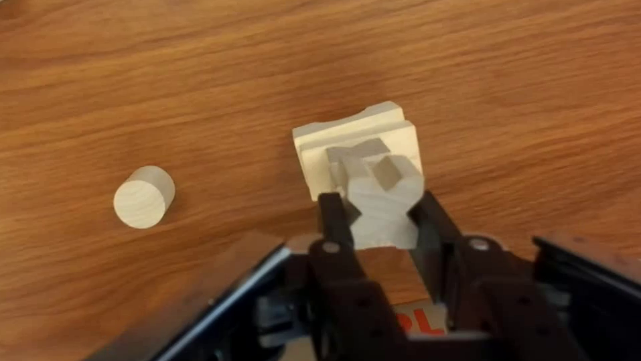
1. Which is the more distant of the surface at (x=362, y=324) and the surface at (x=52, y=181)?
the surface at (x=52, y=181)
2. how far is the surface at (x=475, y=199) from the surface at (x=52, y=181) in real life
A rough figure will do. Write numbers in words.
two hundred sixty-four millimetres
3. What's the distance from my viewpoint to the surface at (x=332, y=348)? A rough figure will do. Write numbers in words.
ninety-six millimetres
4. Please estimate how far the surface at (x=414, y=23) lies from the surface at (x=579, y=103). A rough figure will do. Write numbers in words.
one hundred thirteen millimetres
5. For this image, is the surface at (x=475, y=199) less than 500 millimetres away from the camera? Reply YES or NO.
YES
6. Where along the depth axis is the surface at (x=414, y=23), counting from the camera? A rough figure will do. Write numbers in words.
two hundred eighty millimetres
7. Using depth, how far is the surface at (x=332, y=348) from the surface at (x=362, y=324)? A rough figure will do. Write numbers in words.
nine millimetres
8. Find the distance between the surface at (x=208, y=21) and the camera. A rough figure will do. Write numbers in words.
two hundred seventy-two millimetres
